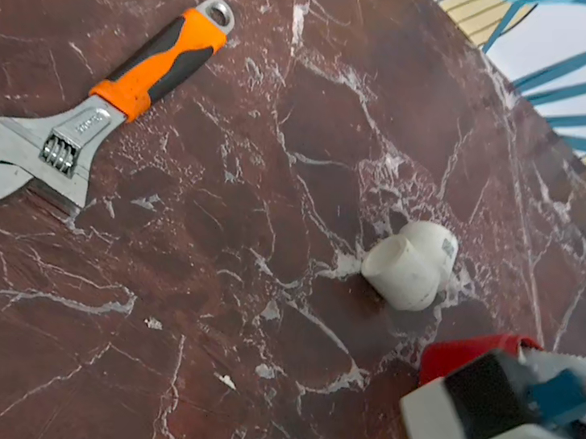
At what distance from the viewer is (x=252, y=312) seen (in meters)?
0.298

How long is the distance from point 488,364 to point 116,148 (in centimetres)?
18.4

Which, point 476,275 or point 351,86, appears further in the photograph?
point 476,275

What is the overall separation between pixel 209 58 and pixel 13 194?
0.525ft

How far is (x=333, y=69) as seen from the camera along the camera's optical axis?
41.6 cm

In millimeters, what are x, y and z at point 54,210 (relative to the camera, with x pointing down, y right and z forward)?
(-4, -108, 227)

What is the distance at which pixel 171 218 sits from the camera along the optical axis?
10.80 inches

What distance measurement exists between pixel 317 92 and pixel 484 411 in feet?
0.769

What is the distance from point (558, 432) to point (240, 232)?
0.163m

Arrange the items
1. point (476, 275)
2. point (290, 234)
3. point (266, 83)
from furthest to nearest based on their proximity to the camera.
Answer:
point (476, 275) → point (266, 83) → point (290, 234)

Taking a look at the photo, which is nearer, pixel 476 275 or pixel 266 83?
pixel 266 83

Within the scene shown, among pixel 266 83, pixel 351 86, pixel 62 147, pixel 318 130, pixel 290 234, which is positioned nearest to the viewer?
pixel 62 147

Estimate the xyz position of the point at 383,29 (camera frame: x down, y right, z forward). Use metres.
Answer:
(-0.147, 0.068, 0.483)

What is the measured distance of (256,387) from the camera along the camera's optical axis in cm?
28.7

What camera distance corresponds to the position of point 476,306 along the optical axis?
1.536 feet

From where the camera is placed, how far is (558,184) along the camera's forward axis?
65.6 cm

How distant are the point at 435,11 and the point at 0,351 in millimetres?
495

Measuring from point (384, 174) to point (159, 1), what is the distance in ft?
0.667

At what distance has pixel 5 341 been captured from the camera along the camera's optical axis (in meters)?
0.198

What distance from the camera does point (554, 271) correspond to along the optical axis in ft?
1.926

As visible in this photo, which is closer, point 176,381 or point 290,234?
point 176,381

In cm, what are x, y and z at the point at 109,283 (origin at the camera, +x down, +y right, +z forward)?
(2.8, -8.6, 23.9)

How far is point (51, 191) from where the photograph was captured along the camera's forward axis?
0.713 ft
